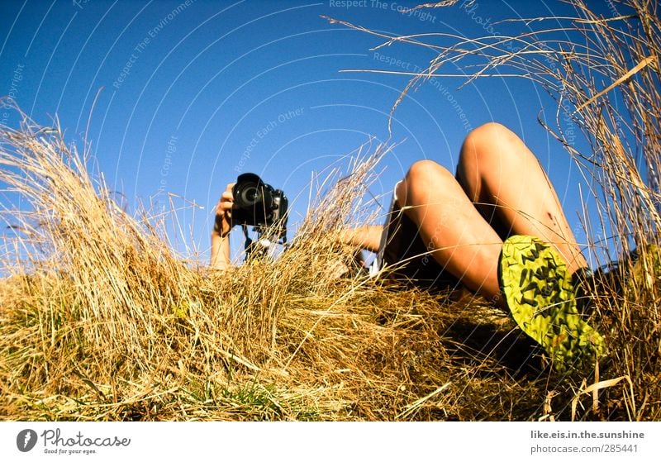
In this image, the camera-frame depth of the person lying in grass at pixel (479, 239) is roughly 1.78 m.
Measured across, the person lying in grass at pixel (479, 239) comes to 0.40 m.
